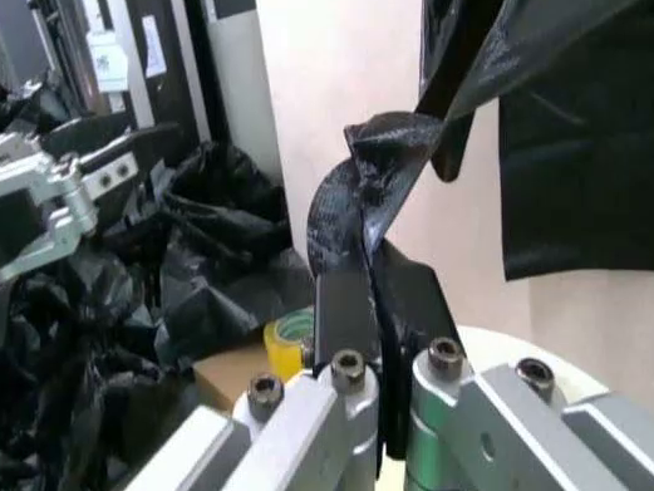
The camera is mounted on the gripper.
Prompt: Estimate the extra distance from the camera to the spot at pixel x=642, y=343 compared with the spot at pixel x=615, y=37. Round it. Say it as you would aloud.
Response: ten centimetres

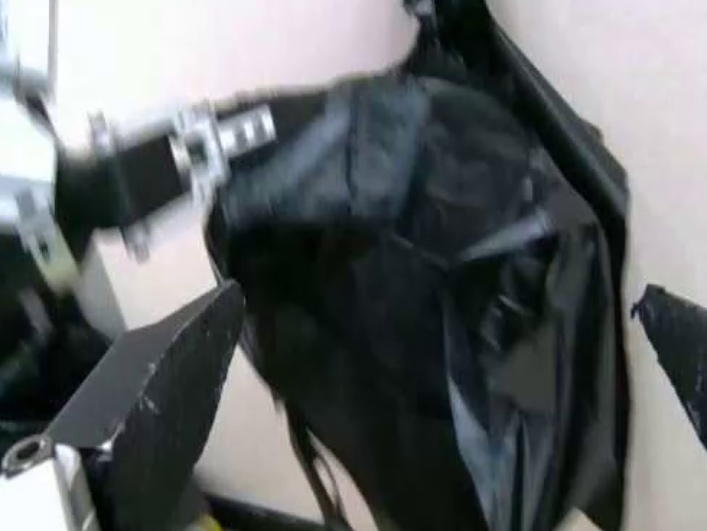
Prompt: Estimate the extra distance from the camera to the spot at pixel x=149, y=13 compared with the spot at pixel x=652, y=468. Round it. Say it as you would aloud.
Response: twelve centimetres

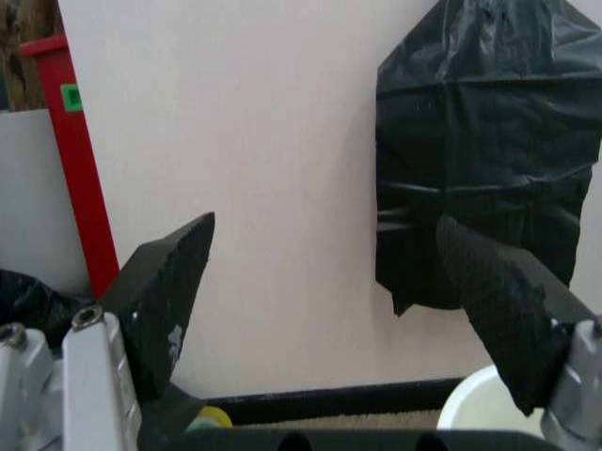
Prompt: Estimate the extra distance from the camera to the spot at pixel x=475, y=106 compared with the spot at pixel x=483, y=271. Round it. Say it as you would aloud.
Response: twenty-eight centimetres

